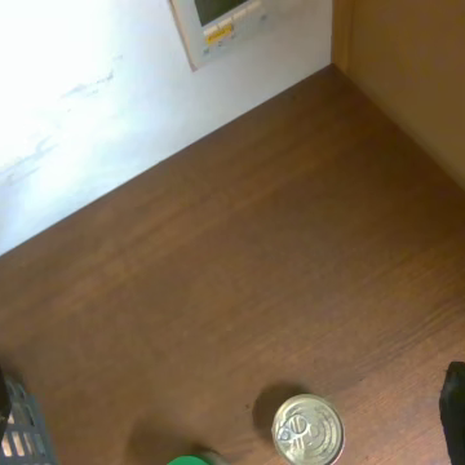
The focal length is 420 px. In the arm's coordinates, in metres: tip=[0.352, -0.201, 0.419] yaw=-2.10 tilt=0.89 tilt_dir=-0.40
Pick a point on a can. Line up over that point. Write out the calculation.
Can: at (306, 428)
Spot straight below the gripper: (287, 423)
Offset right in the picture ≈ 0.020 m
Offset up in the picture ≈ -0.004 m
Picture right, in the arm's axes = (cos(yaw), sin(yaw)) = (cos(-2.10), sin(-2.10)) = (-0.505, -0.863)
Picture up, in the arm's axes = (-sin(yaw), cos(yaw)) = (0.863, -0.505)
Move = offset right × picture right + offset up × picture up = 0.020 × (-0.505, -0.863) + (-0.004) × (0.863, -0.505) = (-0.014, -0.015) m
New position = tip + move = (0.352, -0.201) + (-0.014, -0.015) = (0.338, -0.216) m
Length of the move = √((-0.014)² + (-0.015)²) = 0.021 m
Lined up before the move (within 0.02 m)? 0.021 ≥ 0.02, so no
